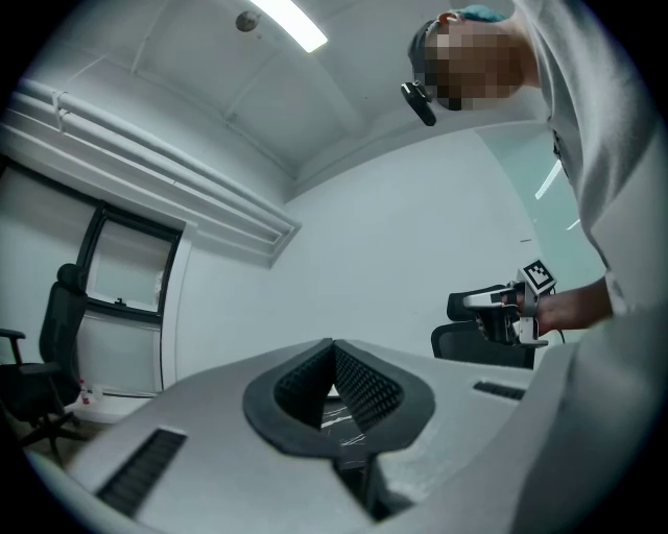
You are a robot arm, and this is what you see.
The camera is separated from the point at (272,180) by 6.5 feet.
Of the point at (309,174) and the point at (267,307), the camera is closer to the point at (267,307).
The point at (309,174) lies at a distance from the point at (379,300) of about 6.9 feet.
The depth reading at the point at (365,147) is 5.8 feet.
